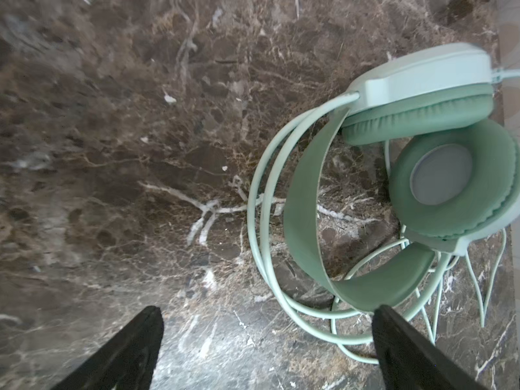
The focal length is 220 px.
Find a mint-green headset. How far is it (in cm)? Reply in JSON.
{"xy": [462, 176], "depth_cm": 17.4}
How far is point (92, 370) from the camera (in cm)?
5.8
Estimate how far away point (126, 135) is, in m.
0.138
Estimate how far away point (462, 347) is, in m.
0.305
